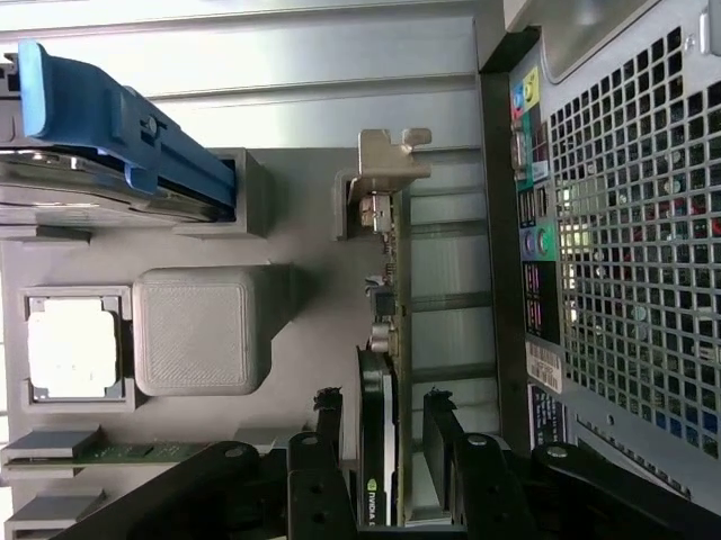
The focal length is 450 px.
What's the depth of the gpu at (x=384, y=338) in this frame in centimetres?
17.1
So how much further back is the grey holder tray at (x=304, y=338) than pixel (x=550, y=302), then in centimetres?
4.0
Does the gap between the lens and pixel (x=531, y=375) exceed 50 cm? Reply YES or NO.
NO
Check which of pixel (x=76, y=395) and pixel (x=713, y=186) is farther from the camera.
pixel (x=76, y=395)
Pixel (x=43, y=460) and pixel (x=655, y=437): which one is nearer to the camera?
pixel (x=655, y=437)
